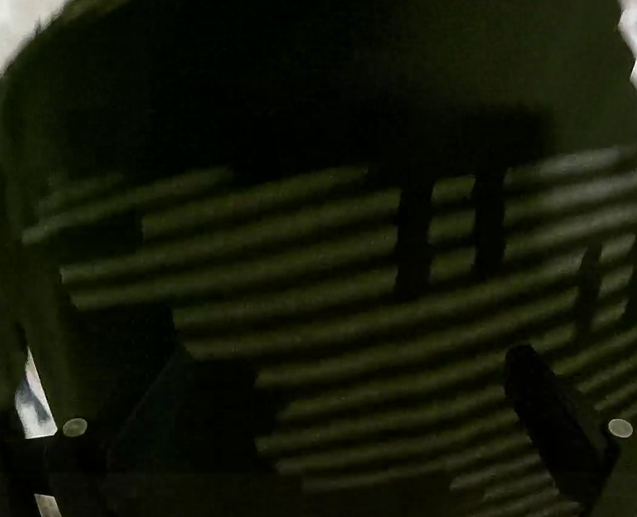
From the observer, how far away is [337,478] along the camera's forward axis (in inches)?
5.91

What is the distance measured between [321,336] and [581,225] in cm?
11.4

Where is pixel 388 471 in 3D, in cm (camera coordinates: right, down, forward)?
(2.9, 9.5, 14.5)

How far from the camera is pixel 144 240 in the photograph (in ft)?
0.52

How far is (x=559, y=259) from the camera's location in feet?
0.41

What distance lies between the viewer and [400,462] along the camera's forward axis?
0.14 meters

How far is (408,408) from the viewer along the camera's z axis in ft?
0.46

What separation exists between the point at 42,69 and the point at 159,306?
17.9 cm

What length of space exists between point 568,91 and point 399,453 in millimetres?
171

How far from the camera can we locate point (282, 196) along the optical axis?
5.70 inches

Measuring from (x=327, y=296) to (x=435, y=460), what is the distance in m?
0.09

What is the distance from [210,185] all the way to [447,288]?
10.3 centimetres

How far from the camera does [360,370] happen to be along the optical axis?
0.467 feet

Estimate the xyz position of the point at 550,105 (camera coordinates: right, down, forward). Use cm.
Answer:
(9.4, -6.2, 12.3)

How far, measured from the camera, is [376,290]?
139 mm

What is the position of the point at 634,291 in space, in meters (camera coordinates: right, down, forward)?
(0.135, 0.016, 0.119)

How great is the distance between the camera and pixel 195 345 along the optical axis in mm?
155

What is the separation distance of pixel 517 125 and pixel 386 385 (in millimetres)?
115
